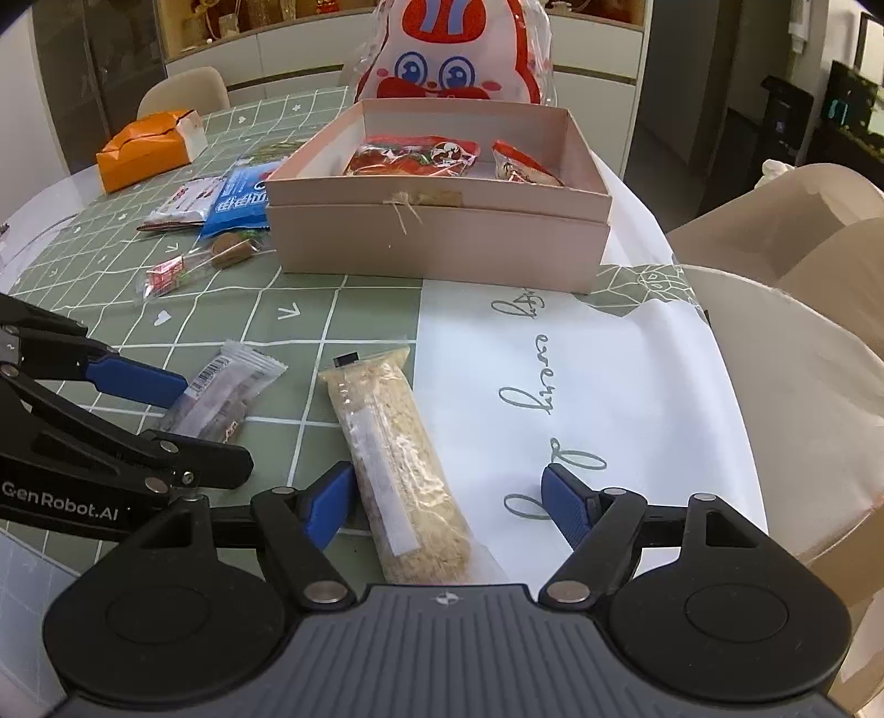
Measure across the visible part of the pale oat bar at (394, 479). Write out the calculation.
Actual size ~ 2.8 cm
Endpoints: (359, 492), (440, 464)
Size in pixels = sqrt((440 - 359)**2 + (492 - 464)**2) = 86 px
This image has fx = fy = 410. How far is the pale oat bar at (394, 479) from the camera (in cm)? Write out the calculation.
Depth = focal length * actual size / size in pixels = 410 * 2.8 / 86 = 13.3 cm
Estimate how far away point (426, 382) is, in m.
0.193
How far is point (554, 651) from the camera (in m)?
0.044
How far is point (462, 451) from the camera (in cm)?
17.0
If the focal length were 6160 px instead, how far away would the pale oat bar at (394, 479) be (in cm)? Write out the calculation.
Depth = focal length * actual size / size in pixels = 6160 * 2.8 / 86 = 200.6 cm
